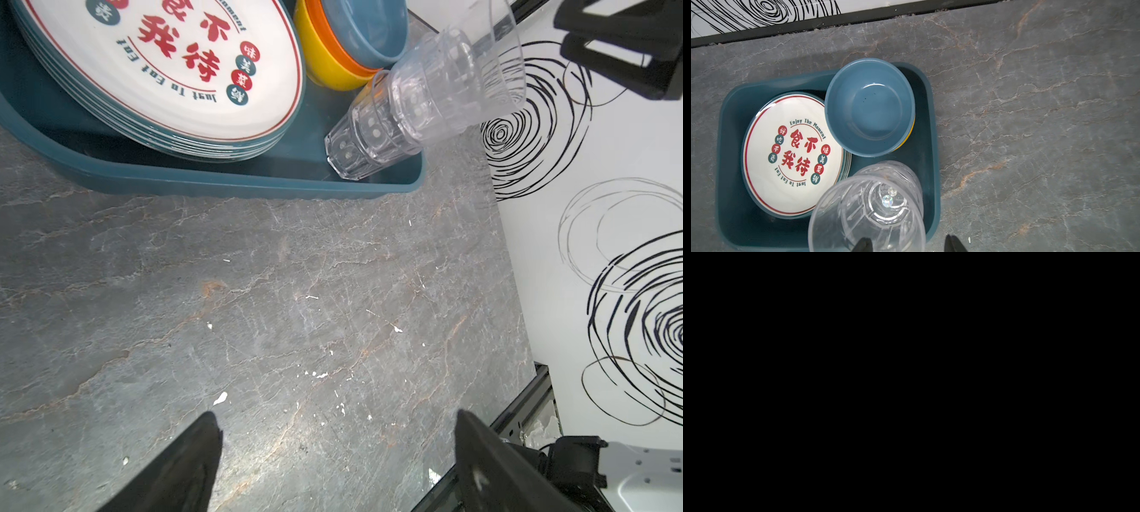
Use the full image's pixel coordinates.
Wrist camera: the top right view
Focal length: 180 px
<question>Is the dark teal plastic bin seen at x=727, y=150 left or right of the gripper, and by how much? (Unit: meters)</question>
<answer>left by 0.300 metres</answer>
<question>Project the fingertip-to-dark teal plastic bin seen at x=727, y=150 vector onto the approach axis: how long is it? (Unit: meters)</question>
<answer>0.204 metres</answer>
